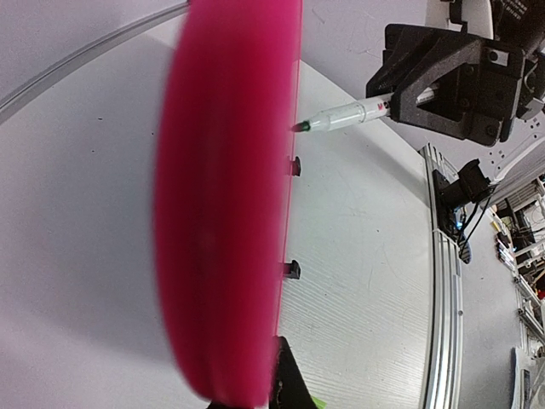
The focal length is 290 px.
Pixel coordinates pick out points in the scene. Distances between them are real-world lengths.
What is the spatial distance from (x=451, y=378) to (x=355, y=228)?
0.326 metres

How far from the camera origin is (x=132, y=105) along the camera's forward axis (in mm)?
355

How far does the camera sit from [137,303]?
0.246 meters

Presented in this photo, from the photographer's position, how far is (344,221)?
430mm

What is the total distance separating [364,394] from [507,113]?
34.5 cm

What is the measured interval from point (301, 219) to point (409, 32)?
284 mm

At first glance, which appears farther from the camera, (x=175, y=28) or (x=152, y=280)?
(x=175, y=28)

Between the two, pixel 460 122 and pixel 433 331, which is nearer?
pixel 460 122

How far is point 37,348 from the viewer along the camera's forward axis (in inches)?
7.01

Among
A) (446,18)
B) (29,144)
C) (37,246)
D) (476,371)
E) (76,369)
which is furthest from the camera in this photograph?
(476,371)

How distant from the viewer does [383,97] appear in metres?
0.121

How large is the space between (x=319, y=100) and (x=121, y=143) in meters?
0.416

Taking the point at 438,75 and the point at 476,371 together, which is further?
the point at 476,371

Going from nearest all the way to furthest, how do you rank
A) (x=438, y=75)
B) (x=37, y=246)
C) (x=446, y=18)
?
(x=438, y=75), (x=446, y=18), (x=37, y=246)

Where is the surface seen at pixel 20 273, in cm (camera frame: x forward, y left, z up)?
(20.0, 23.2, -7.0)

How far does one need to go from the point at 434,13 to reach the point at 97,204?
1.135 feet

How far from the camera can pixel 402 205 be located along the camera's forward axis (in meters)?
0.534

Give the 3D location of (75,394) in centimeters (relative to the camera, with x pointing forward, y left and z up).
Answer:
(17.5, 16.6, -17.0)

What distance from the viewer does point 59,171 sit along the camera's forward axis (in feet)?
0.871

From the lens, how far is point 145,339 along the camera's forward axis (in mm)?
233

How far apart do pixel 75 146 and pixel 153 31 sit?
11.92 inches

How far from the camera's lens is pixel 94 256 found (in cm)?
24.7

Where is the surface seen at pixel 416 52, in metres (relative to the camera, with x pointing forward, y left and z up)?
(0.137, -0.087, 0.085)
